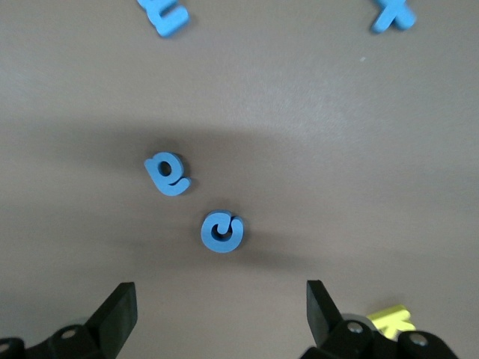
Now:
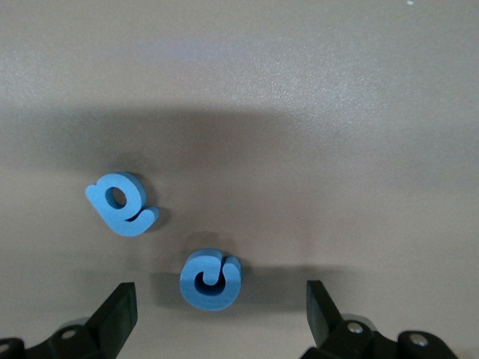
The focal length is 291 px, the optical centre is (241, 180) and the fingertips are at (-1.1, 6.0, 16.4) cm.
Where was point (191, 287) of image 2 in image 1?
[208, 234]
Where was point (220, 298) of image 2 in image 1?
[227, 244]
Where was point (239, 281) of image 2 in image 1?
[242, 233]
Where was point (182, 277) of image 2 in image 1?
[203, 226]
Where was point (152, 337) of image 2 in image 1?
[172, 271]
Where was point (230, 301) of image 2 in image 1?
[235, 246]
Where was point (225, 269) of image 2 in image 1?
[233, 223]
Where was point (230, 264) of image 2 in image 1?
[236, 220]
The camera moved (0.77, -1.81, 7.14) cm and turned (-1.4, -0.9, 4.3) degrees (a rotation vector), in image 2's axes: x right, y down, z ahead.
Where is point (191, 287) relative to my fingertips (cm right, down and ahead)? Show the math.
Match in image 1: (208, 234)
Lens distortion: small
Without the rotation = (208, 234) rotated by (1.4, 0.9, -4.3) degrees = (217, 229)
Disparity in y = 229 - 287 = -58 px
Pixels from centre = 229 - 180 = 49 px
Depth = (focal length * move down - pixels from centre * move ahead) / disparity = (291 * (-1.81) - 49 * 7.14) / (-58) = (-526.71 - 349.86) / (-58) = -876.57 / (-58) = 15.1 cm
Right of the camera = (x - centre x) * depth / focal length = (191 - 241) * 15.1 / 291 = -2.6 cm
Down from the camera = (y - centre y) * depth / focal length = (287 - 180) * 15.1 / 291 = 5.6 cm
From the fingertips = (right, down, depth) - fingertips = (-2.6, 5.6, 15.1) - (-1.1, 6.0, 16.4) = (-1.5, -0.4, -1.3) cm
Would closing now pinch that exact spot? yes
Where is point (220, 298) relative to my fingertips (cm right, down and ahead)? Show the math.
Match in image 1: (227, 244)
Lens distortion: small
Without the rotation = (227, 244) rotated by (1.4, 0.9, -4.3) degrees = (236, 237)
Disparity in y = 237 - 298 = -61 px
Pixels from centre = 237 - 180 = 57 px
Depth = (focal length * move down - pixels from centre * move ahead) / disparity = (291 * (-1.81) - 57 * 7.14) / (-61) = (-526.71 - 406.98) / (-61) = -933.69 / (-61) = 15.3 cm
Right of the camera = (x - centre x) * depth / focal length = (220 - 241) * 15.3 / 291 = -1.1 cm
Down from the camera = (y - centre y) * depth / focal length = (298 - 180) * 15.3 / 291 = 6.2 cm
From the fingertips = (right, down, depth) - fingertips = (-1.1, 6.2, 15.3) - (-1.1, 6.0, 16.4) = (0.0, 0.2, -1.1) cm
Would closing now pinch that exact spot? yes
